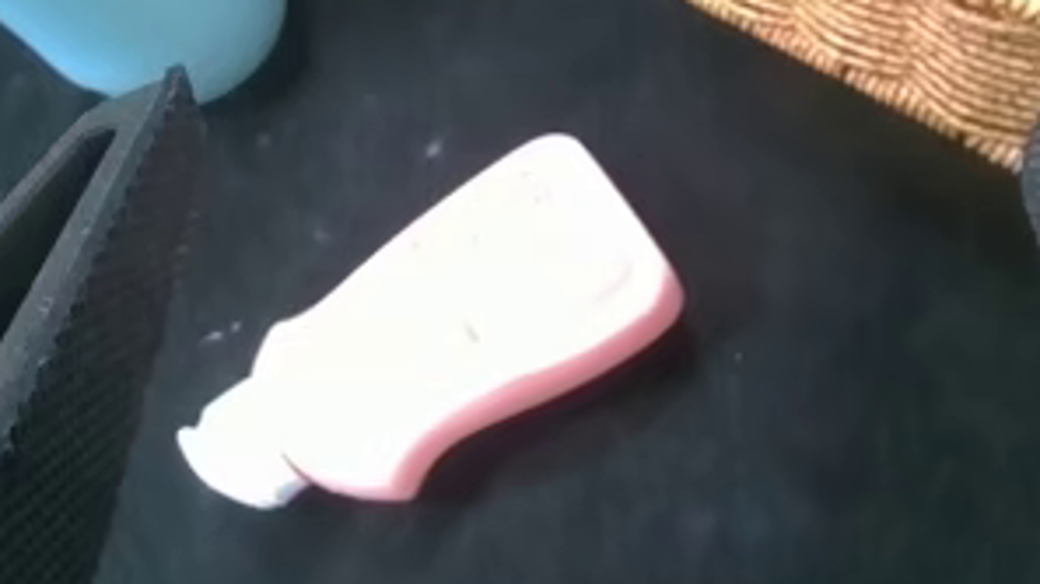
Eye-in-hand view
Please estimate the real-world length of the pink bottle, taking its longest visible dimension. Reply in plain English. Answer: I'd put the pink bottle at 11 centimeters.
How wide is the pink bottle, so I know how far to open the claw? Reply in plain English. Answer: Roughly 5 centimeters.
For this image, determine the depth of the pink bottle. Reply in plain English. Answer: Approximately 25 centimeters.
